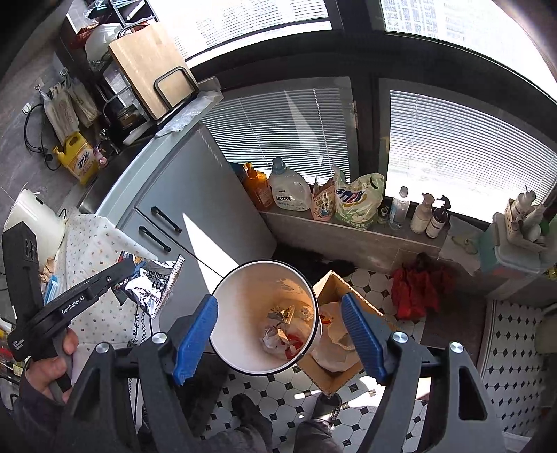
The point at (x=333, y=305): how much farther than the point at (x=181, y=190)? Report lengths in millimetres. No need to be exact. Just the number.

326

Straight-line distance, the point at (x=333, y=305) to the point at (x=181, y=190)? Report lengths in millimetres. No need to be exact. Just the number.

753

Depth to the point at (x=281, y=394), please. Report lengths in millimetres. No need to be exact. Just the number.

868

